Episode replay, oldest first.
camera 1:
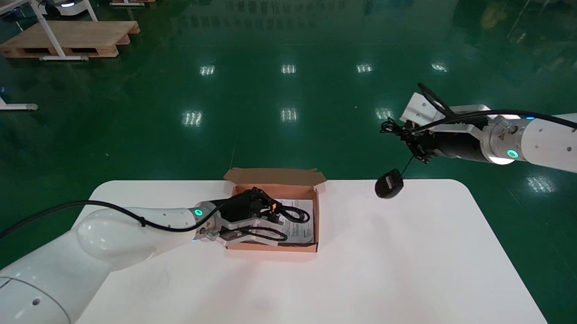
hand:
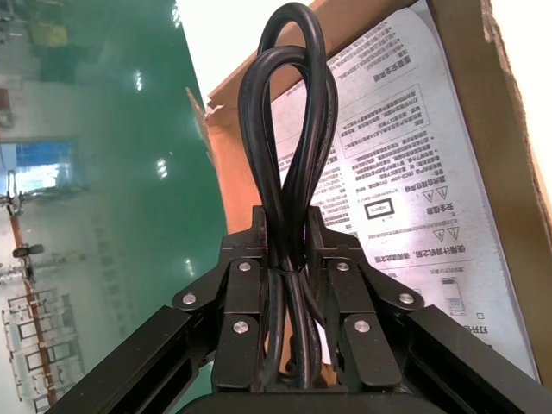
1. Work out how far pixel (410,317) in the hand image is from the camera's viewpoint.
Measured from the camera, pixel (410,317) in the hand image is 100 millimetres away.
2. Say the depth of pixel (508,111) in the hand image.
The camera sees pixel (508,111) in the hand image at a depth of 174 millimetres.
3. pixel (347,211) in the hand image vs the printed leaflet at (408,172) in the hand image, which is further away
Checking pixel (347,211) in the hand image against the printed leaflet at (408,172) in the hand image, the farther from the camera turns out to be pixel (347,211) in the hand image.
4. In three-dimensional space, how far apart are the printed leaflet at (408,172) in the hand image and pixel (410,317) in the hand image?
The Euclidean distance from the printed leaflet at (408,172) in the hand image to pixel (410,317) in the hand image measures 129 millimetres.
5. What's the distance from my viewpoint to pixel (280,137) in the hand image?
From the lens, pixel (280,137) in the hand image is about 282 millimetres away.
